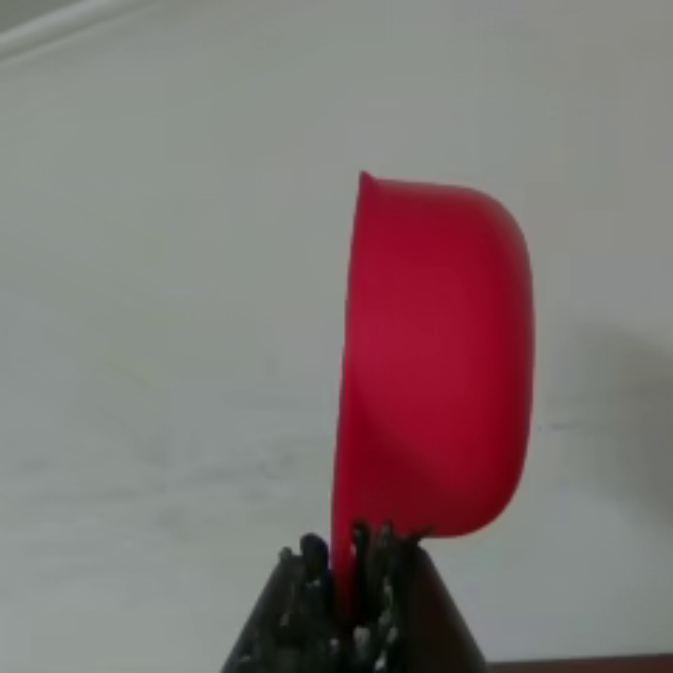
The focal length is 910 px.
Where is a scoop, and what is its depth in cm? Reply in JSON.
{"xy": [436, 393], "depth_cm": 10.4}
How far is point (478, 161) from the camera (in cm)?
33.1
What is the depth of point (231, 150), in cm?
35.2
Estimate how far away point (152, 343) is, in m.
0.41
